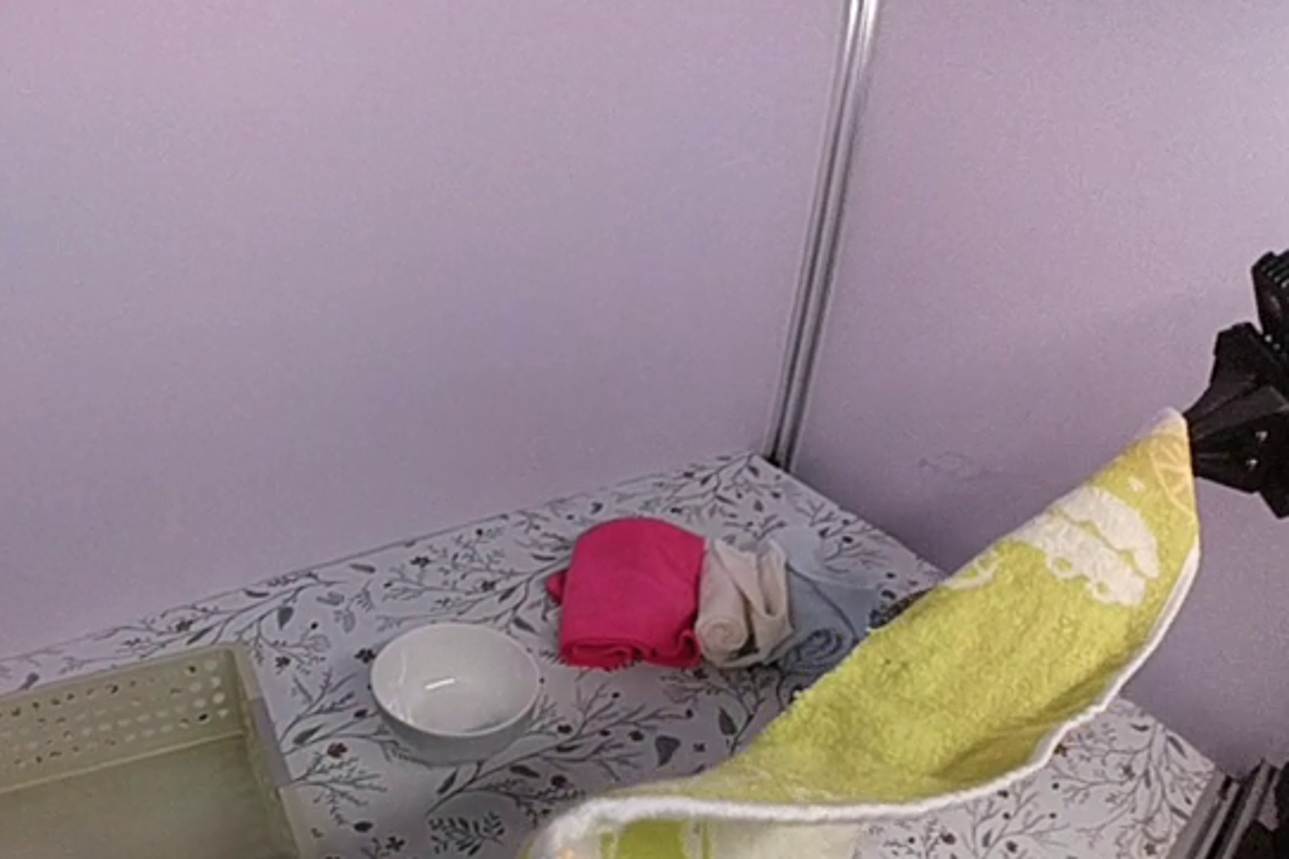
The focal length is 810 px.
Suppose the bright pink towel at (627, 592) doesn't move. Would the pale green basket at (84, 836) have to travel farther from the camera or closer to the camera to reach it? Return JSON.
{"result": "farther"}
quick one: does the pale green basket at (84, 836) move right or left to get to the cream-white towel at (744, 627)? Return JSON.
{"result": "right"}
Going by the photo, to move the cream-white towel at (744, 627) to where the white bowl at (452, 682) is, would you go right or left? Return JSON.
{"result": "left"}
